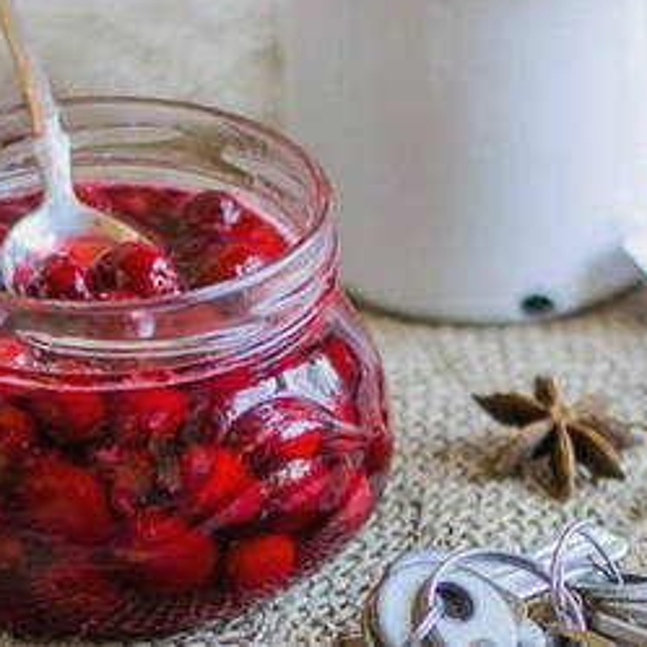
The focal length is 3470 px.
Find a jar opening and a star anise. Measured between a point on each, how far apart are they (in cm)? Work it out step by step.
Jar opening: at (102, 159), depth ≈ 61.4 cm
Star anise: at (559, 435), depth ≈ 61.7 cm
Difference across the image ≈ 9.5 cm
Depth difference = 61.7 − 61.4 = 0.3 cm
Straight-line distance = √(difference across the image² + depth difference²) = √(9.5² + 0.3²) = 9.5 cm
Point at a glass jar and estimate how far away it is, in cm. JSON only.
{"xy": [105, 396], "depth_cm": 54.7}
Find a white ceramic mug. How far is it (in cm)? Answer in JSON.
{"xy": [518, 58], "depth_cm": 63.8}
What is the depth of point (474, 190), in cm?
65.0
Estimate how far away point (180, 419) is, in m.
0.55
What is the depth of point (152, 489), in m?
0.55
